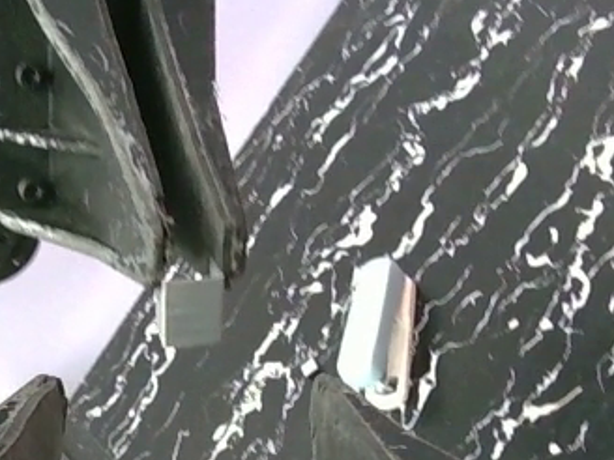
Find the depth of the stapler at (x=379, y=337).
=> About 48.8 cm.
Jaw opening for the staples at (x=191, y=309)?
=> About 1.3 cm.
Checking: how far is the staples at (x=191, y=309) from my camera right now?
=> About 14.6 cm.
